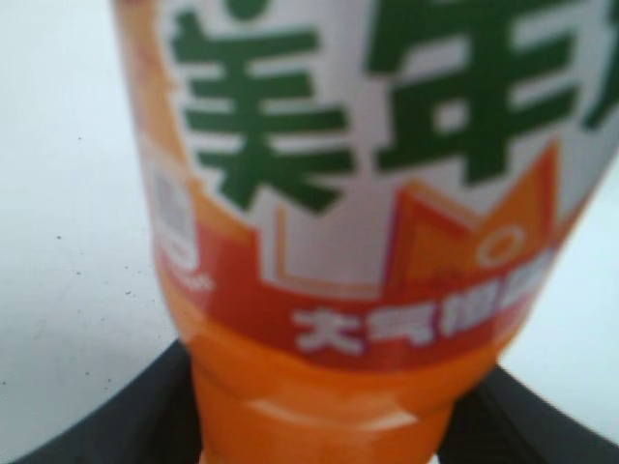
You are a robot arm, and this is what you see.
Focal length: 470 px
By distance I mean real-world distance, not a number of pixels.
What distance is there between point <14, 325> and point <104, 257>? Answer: 1.6 inches
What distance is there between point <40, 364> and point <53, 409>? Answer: 0.8 inches
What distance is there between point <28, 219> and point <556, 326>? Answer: 9.4 inches
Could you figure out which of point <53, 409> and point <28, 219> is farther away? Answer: point <28, 219>
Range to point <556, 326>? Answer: 8.1 inches
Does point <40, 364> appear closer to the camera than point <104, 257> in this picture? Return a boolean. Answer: true
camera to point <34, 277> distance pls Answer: 8.0 inches
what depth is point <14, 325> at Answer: 7.5 inches
